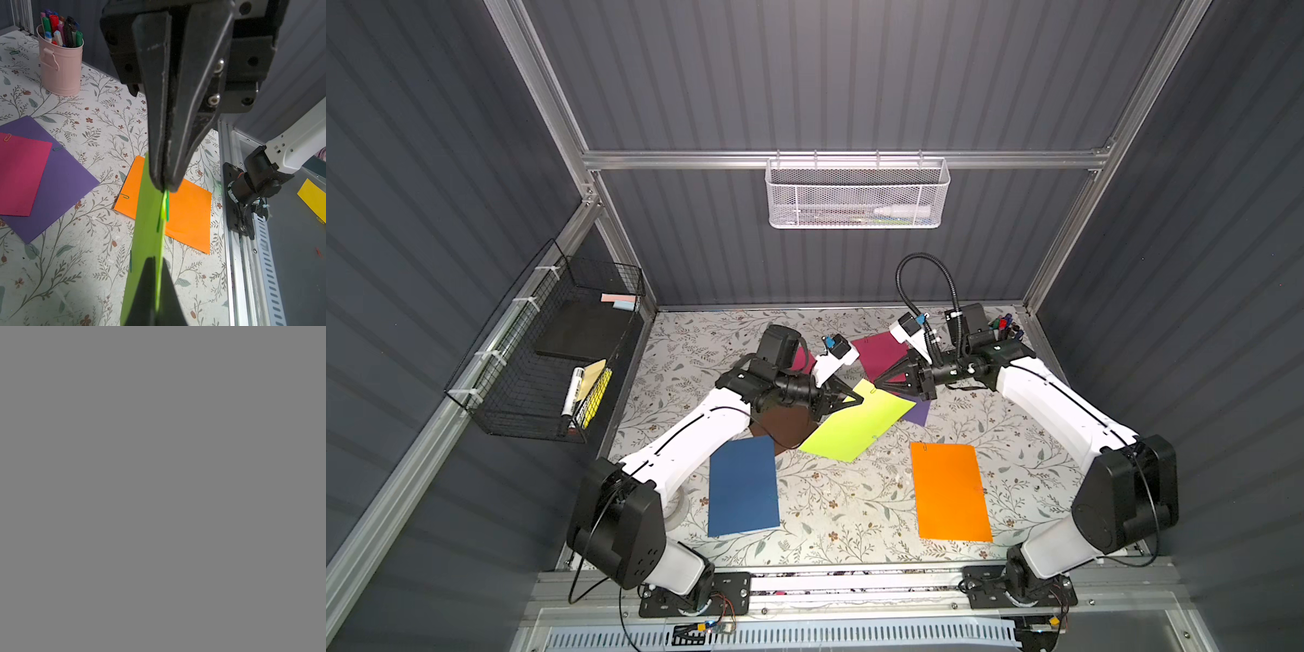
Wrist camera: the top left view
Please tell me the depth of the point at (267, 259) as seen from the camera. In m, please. 0.432 meters
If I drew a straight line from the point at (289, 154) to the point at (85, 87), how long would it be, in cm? 51.8 centimeters
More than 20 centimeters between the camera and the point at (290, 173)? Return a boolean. true
